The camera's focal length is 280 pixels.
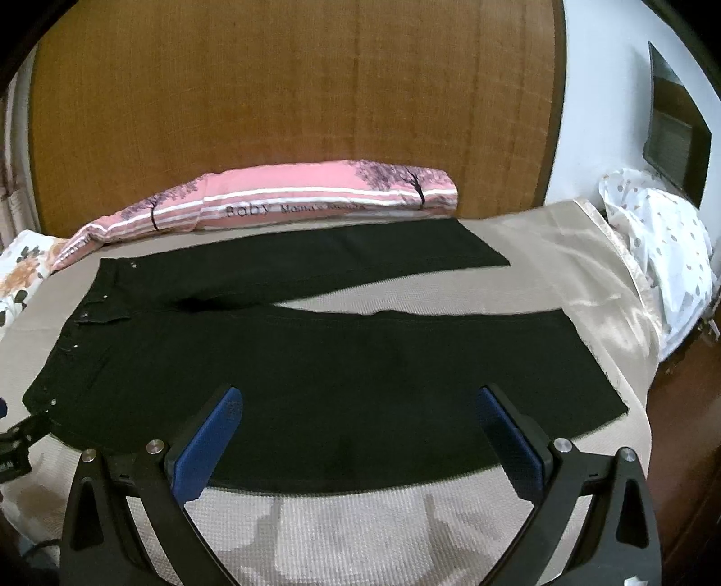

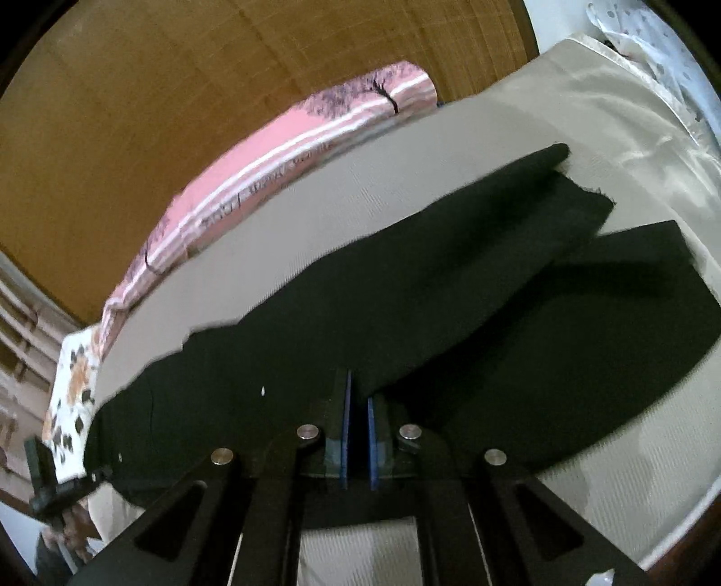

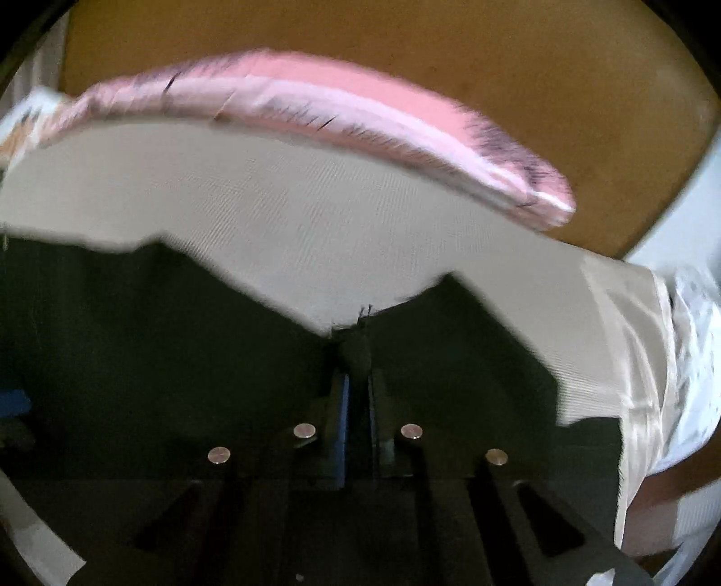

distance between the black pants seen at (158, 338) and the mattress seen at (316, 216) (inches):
6.4
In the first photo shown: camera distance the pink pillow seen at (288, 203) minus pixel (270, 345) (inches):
8.9
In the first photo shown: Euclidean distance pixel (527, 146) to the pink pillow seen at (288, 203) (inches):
26.2
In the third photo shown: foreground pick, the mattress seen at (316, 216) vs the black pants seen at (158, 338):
black pants
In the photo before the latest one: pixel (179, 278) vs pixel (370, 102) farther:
pixel (179, 278)
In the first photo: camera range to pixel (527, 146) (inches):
23.0
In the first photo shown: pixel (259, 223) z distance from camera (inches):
20.4
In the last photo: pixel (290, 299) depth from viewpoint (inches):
7.1
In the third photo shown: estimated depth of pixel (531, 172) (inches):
13.4
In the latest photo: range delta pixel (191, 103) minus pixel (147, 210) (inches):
3.8
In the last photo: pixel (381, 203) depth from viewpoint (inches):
10.9
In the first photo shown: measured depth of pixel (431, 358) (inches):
10.8
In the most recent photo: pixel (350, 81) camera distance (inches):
11.3
